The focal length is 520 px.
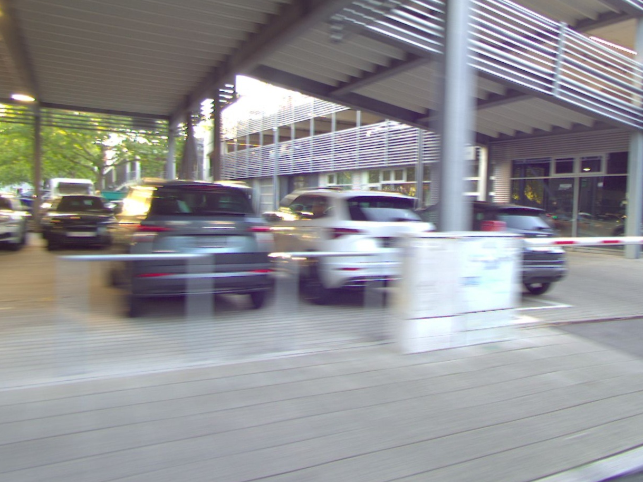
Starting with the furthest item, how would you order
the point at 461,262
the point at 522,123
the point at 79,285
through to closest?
1. the point at 522,123
2. the point at 79,285
3. the point at 461,262

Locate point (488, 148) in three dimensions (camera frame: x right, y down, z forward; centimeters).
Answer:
(640, -342, 1937)

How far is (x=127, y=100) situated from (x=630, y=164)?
1928 centimetres

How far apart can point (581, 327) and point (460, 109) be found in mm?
2842

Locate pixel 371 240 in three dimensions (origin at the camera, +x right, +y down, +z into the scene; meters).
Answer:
(0.67, -0.01, 6.86)

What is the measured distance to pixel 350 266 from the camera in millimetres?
6704

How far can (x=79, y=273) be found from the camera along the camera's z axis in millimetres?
9620

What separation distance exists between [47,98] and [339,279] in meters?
20.2

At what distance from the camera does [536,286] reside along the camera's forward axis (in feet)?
28.2

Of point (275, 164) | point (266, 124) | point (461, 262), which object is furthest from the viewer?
point (266, 124)

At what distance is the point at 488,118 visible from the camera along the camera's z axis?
17574 mm

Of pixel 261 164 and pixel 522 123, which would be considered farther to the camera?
pixel 261 164

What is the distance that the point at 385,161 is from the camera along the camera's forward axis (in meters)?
25.4

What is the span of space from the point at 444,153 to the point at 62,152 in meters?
44.9

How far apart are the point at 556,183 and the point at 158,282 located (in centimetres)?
3630

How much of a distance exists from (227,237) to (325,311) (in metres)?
1.57

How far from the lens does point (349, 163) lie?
28.3 metres

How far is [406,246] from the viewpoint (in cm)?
484

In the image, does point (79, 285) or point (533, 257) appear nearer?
point (533, 257)

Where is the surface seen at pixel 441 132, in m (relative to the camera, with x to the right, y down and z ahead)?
(1.44, -1.25, 6.08)

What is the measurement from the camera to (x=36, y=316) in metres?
6.10

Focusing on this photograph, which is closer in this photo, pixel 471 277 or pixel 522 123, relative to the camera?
pixel 471 277

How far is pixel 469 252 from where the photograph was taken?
5.15 metres
